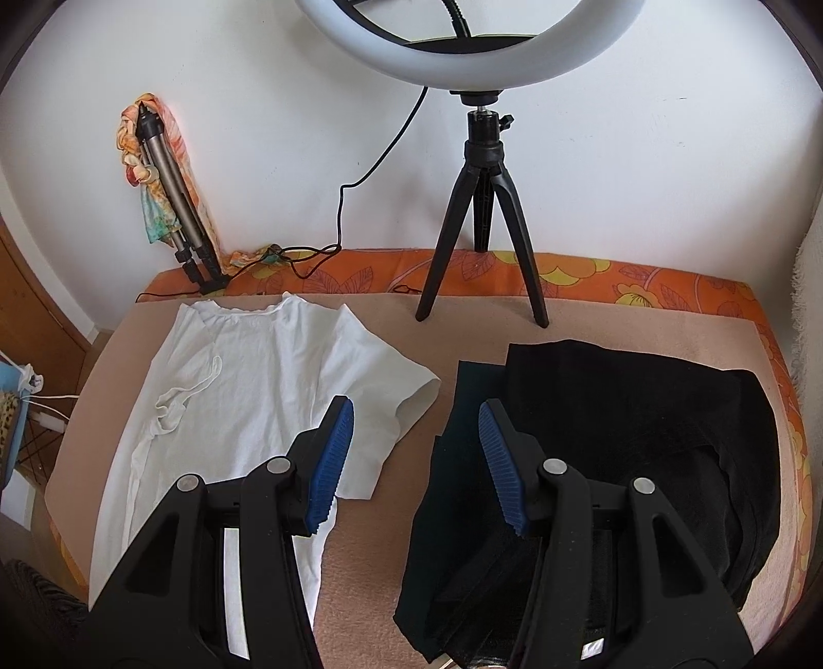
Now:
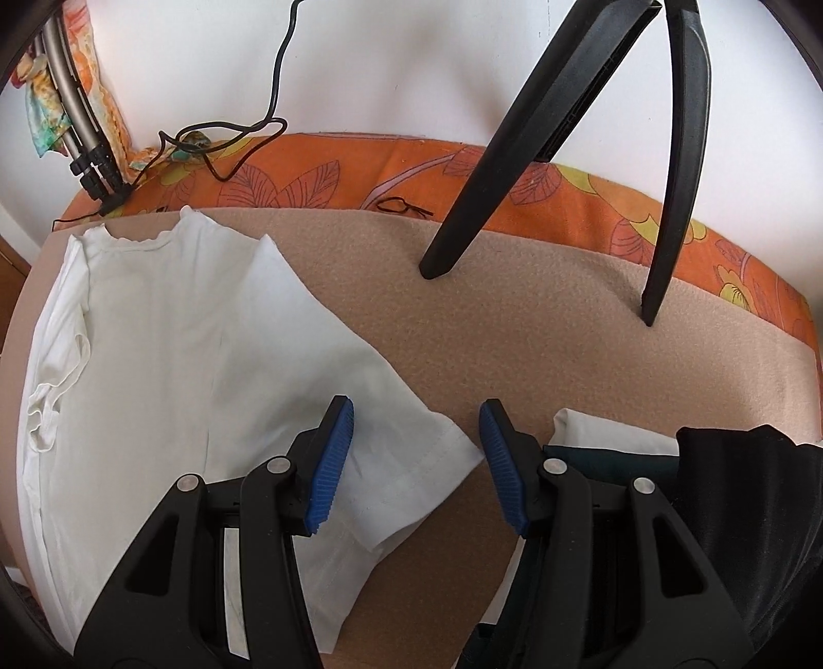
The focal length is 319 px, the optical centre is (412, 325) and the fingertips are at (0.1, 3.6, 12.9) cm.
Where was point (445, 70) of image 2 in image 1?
[422, 210]
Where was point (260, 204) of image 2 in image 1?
[330, 292]
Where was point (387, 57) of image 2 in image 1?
[391, 206]
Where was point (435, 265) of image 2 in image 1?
[422, 313]
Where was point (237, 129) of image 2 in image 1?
[314, 251]
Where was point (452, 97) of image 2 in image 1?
[429, 225]
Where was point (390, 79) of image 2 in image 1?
[394, 218]
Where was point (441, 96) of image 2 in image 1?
[422, 224]
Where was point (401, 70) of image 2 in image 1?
[399, 211]
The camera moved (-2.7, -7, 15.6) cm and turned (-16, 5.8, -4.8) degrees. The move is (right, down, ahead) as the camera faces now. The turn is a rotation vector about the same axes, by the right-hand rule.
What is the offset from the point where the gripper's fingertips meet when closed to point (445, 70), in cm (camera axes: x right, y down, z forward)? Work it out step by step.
Match in image 1: (422, 210)
Lens distortion: too large to triangulate
Estimated depth ~ 15.0 cm
Right of the camera ~ 2.1 cm
Down from the camera ~ -15.8 cm
From the fingertips = (right, down, depth) - fingertips = (2.1, -15.8, 15.0) - (0.1, 3.6, 12.9) = (2.0, -19.4, 2.1) cm
Between the fingers? no
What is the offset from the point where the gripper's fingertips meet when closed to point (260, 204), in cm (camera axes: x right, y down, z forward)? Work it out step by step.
Match in image 1: (330, 292)
Lens distortion: too large to triangulate
Estimated depth ~ 17.8 cm
Right of the camera ~ -9.8 cm
Down from the camera ~ -7.8 cm
From the fingertips = (right, down, depth) - fingertips = (-9.8, -7.8, 17.8) - (0.1, 3.6, 12.9) = (-9.9, -11.4, 4.9) cm
Between the fingers? no
